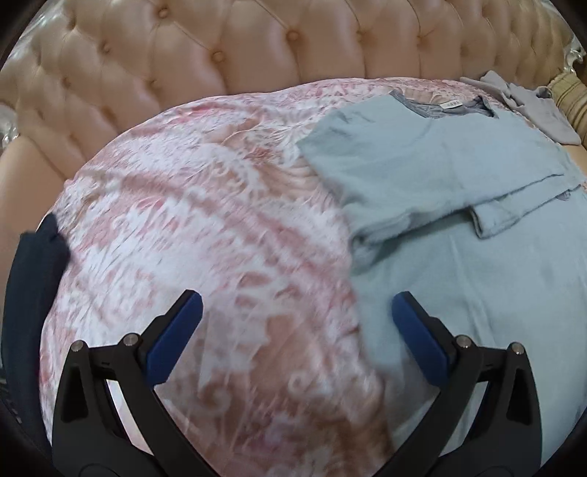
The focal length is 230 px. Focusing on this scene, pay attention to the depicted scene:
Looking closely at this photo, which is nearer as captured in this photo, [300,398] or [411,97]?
[300,398]

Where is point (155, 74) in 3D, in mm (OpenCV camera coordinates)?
(-283, -315, 303)

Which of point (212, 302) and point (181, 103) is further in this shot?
point (181, 103)

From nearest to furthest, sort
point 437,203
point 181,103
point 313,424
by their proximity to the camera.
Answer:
point 313,424, point 437,203, point 181,103

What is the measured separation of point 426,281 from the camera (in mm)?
107

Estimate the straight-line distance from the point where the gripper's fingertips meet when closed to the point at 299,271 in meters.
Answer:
0.012

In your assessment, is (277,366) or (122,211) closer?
(277,366)

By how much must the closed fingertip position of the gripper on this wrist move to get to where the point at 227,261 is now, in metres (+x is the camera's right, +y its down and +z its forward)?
(-0.044, -0.016, 0.010)

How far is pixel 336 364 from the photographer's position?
0.333 feet

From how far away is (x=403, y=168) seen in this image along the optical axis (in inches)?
5.61

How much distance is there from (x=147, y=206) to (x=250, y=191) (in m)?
0.096

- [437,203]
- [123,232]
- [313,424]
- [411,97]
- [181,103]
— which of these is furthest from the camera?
[181,103]

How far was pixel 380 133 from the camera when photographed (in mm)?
169

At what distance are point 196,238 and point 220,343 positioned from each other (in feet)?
0.249

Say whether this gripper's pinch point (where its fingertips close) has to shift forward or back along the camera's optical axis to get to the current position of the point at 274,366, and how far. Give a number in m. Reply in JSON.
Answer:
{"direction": "back", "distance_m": 0.026}

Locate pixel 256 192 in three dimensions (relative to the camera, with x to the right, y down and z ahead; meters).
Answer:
(-0.032, -0.032, 0.178)

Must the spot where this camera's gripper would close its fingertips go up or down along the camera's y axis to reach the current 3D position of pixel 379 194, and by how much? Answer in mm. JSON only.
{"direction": "up", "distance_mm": 58}

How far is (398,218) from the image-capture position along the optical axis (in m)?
0.112

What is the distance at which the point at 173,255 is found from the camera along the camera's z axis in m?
0.140

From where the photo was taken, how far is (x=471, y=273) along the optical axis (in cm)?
9.8

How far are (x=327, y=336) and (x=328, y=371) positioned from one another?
0.020 m

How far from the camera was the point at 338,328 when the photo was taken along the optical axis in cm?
11.2

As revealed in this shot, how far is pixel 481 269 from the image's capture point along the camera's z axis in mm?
96

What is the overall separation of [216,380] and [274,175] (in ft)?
0.525

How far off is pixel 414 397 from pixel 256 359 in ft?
0.286

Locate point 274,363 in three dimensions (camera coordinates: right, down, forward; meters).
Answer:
(-0.011, 0.070, 0.106)

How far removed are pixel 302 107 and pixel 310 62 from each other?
173mm
